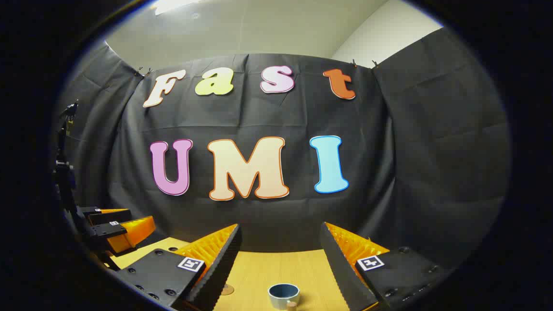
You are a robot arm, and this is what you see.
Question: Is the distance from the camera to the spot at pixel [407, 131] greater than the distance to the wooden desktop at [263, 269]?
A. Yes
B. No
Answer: A

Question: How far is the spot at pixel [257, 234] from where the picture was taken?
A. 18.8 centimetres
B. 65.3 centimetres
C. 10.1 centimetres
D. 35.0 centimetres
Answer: B

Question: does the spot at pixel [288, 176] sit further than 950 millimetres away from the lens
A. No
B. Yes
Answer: A

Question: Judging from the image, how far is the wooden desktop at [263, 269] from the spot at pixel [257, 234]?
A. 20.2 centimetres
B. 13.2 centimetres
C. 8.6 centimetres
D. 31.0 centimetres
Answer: A

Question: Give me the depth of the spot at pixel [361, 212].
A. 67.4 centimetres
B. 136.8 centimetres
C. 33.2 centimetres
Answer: A

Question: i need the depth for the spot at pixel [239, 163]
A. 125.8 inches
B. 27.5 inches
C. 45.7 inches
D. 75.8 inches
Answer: B

